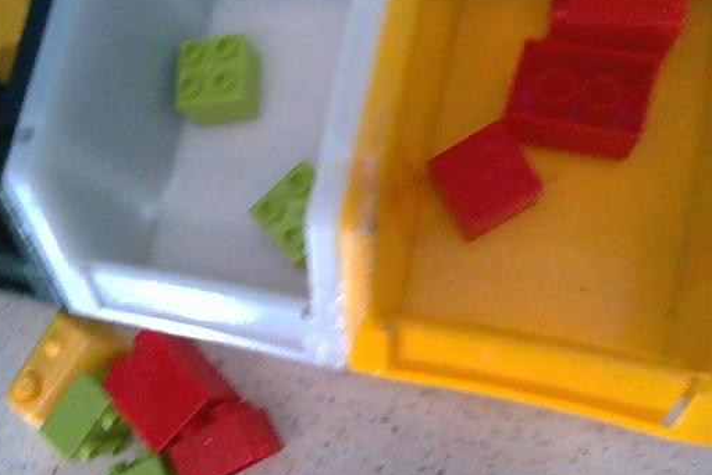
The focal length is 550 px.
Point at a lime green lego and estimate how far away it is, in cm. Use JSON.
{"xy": [219, 68], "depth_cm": 23.6}
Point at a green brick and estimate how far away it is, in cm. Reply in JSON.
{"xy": [86, 428], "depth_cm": 21.7}
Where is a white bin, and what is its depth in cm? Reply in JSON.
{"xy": [130, 198], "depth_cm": 23.5}
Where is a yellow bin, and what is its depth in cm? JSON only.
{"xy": [620, 305], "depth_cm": 20.3}
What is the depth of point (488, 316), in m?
0.213
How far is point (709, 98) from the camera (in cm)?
20.1
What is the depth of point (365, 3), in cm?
16.2
